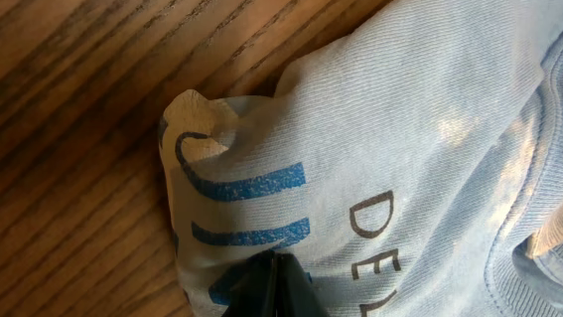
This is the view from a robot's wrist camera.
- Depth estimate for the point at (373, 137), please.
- 11.9 cm
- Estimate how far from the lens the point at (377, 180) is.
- 12.6 cm
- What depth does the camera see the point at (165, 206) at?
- 12.2 cm
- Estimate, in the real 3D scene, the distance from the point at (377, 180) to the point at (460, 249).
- 6.9 cm
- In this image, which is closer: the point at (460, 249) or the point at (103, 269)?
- The point at (103, 269)
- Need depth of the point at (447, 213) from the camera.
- 15.3 cm
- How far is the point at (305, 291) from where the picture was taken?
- 6.9 cm
